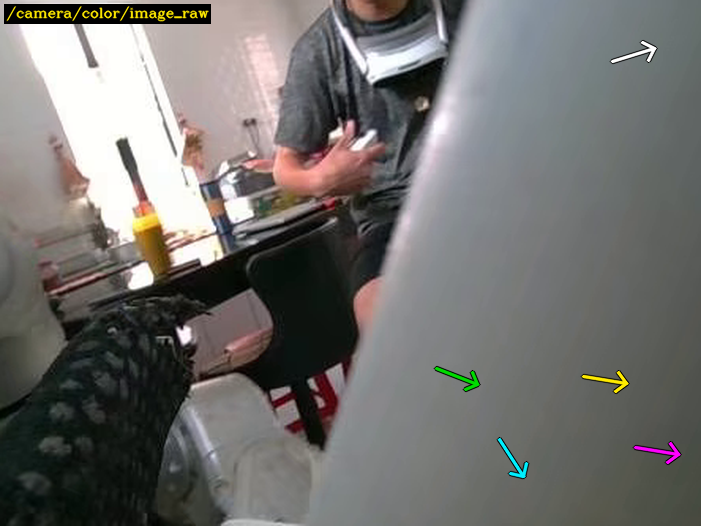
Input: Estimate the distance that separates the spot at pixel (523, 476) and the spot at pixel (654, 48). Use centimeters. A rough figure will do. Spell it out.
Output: five centimetres
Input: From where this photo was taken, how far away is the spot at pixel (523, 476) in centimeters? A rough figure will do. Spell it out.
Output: seven centimetres
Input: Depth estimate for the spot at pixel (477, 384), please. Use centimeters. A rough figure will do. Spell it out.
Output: seven centimetres
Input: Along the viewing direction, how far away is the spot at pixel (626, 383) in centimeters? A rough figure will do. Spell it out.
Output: seven centimetres
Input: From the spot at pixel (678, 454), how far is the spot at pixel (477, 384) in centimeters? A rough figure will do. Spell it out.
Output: two centimetres
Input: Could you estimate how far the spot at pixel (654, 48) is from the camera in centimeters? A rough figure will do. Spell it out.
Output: seven centimetres
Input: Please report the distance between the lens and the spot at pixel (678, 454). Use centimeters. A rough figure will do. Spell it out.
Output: seven centimetres
